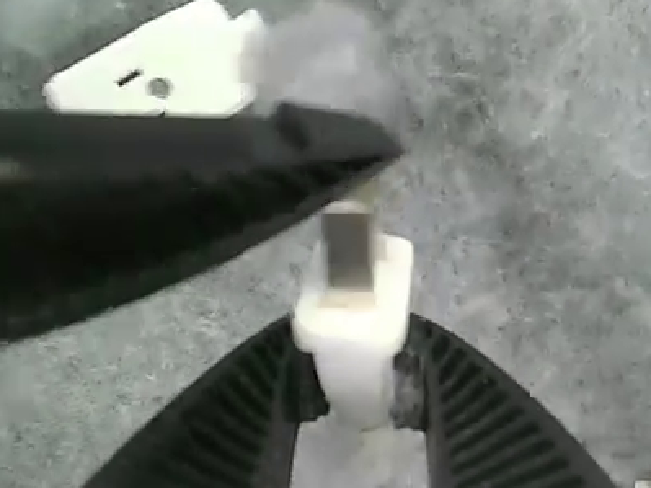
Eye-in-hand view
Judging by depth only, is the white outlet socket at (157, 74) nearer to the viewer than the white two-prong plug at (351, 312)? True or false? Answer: false
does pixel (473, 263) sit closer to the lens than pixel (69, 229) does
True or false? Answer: false
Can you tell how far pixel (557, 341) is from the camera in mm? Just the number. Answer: 232
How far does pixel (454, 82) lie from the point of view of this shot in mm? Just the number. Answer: 209
